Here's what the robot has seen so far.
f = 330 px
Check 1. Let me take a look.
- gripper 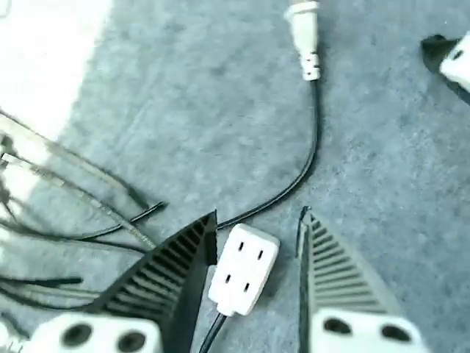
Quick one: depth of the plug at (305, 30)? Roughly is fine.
I'd estimate 18 cm.
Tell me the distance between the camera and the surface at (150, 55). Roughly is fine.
About 20 cm.
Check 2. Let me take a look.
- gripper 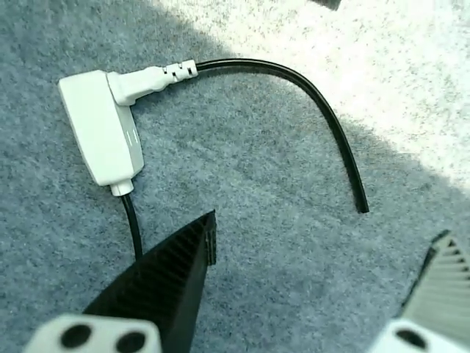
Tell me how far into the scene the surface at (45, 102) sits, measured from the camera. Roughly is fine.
It's about 17 cm away.
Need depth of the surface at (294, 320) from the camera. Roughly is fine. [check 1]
Maybe 21 cm.
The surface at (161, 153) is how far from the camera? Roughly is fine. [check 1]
21 cm or so.
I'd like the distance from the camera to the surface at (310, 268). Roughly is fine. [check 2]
It's roughly 18 cm from the lens.
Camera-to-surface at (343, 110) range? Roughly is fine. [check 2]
16 cm, roughly.
